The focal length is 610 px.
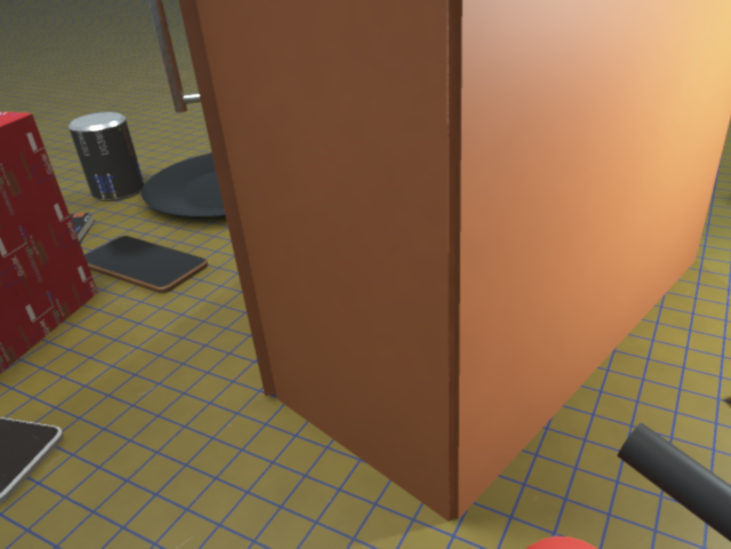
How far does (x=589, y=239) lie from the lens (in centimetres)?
41.3

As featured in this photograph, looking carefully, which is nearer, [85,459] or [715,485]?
[715,485]

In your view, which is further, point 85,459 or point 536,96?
point 85,459

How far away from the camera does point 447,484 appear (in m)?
0.39

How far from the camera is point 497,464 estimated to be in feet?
1.39

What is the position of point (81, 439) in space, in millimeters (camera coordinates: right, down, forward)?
(-225, 132, 502)

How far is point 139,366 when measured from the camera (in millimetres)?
576

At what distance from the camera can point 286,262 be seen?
0.41 m

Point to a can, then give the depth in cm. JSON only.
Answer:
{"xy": [107, 156], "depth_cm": 87.1}

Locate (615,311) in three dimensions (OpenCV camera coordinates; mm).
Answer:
(214, 32, 506)

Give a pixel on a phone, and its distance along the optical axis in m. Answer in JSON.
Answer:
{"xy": [145, 263], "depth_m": 0.725}

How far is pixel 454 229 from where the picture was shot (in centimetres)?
29.3

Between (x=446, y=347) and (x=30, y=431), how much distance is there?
1.198 feet

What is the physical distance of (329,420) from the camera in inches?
18.43

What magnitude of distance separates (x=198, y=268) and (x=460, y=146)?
1.642 ft

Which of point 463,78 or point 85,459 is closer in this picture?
point 463,78

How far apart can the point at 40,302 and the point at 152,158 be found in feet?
1.61

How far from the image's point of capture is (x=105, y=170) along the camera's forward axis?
2.887ft

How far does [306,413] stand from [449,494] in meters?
0.15
